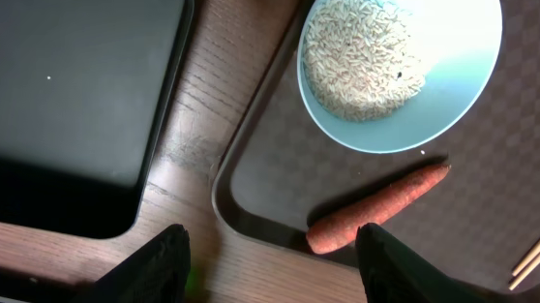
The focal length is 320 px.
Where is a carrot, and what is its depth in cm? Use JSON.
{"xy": [331, 233], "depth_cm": 25.4}
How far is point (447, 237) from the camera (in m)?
0.306
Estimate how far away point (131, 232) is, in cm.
26.3
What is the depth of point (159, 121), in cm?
22.2
